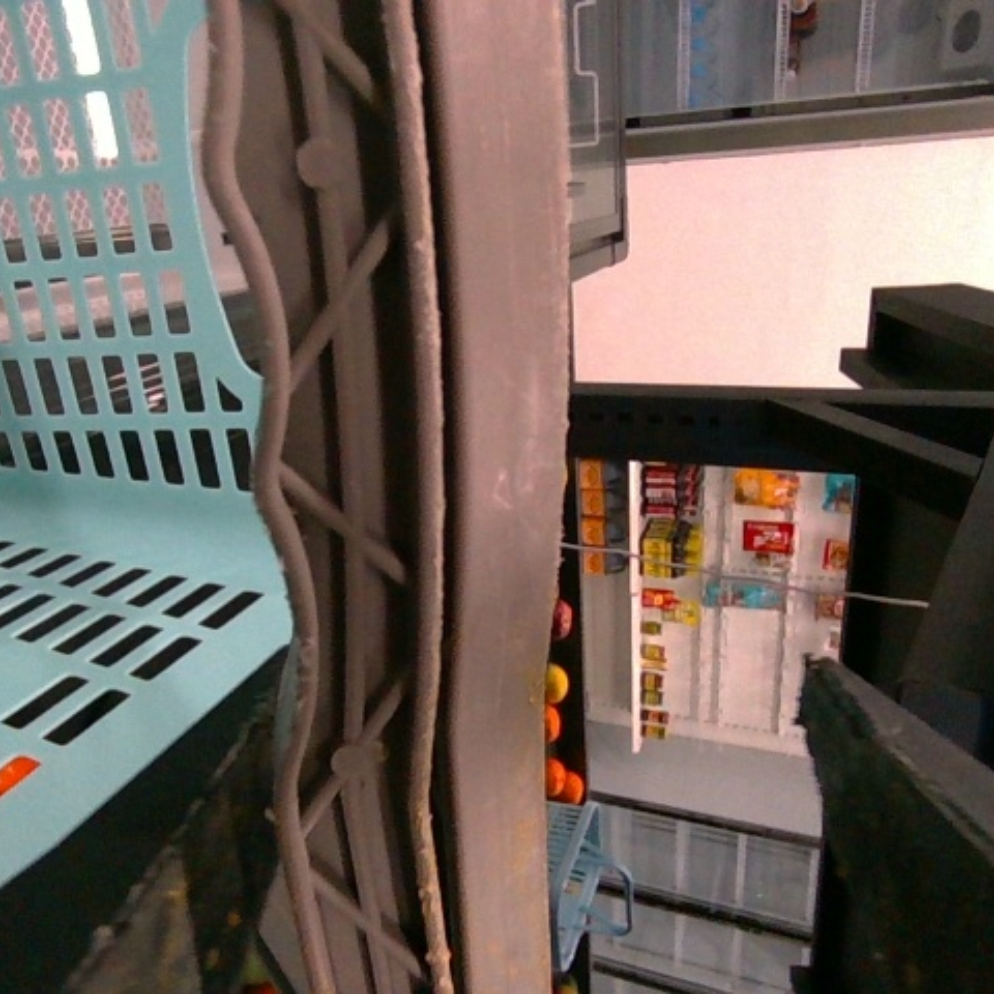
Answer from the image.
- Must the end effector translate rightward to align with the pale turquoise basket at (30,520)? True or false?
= false
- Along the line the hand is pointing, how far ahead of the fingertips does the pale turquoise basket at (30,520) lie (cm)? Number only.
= 19.8
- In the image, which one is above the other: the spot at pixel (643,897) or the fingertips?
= the fingertips
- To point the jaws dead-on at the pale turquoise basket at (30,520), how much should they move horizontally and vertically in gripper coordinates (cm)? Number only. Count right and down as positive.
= (-18.5, 9.6)
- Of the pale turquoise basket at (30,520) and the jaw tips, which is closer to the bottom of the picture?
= the jaw tips
